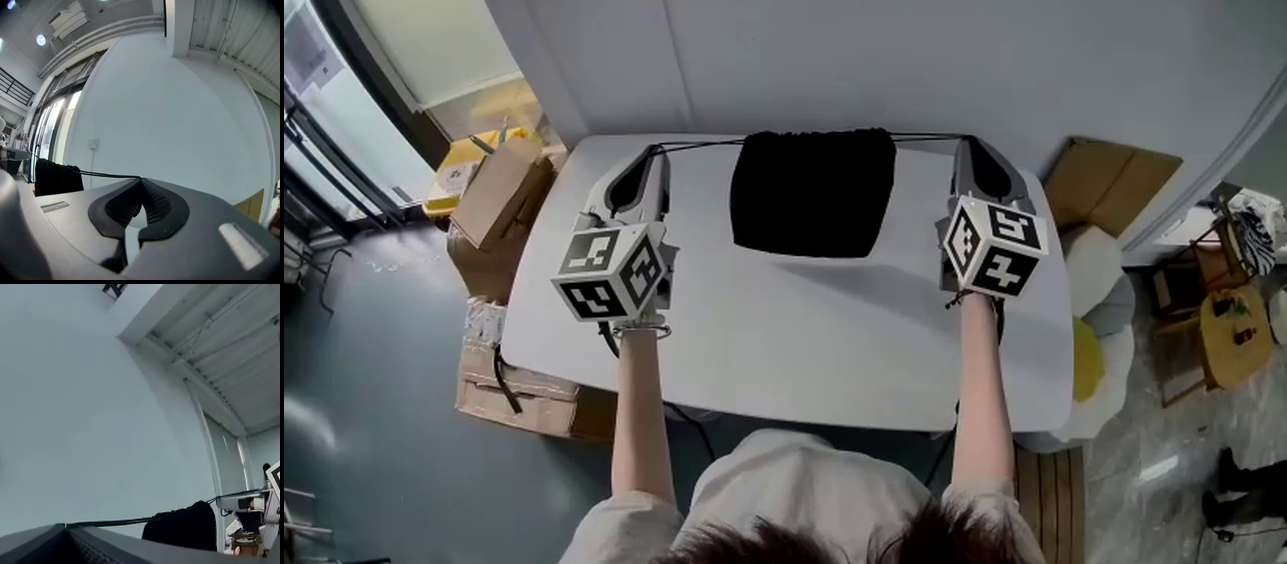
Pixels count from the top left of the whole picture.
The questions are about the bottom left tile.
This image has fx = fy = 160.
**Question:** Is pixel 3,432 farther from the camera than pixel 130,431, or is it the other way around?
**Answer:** pixel 130,431

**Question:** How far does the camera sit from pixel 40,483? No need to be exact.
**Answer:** 438 mm

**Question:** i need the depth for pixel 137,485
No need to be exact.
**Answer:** 801 mm

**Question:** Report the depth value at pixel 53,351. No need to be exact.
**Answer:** 751 mm

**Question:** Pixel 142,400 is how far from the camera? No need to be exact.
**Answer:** 1161 mm

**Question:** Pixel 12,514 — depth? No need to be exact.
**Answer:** 321 mm

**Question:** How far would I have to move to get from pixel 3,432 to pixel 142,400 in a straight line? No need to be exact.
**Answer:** 919 mm

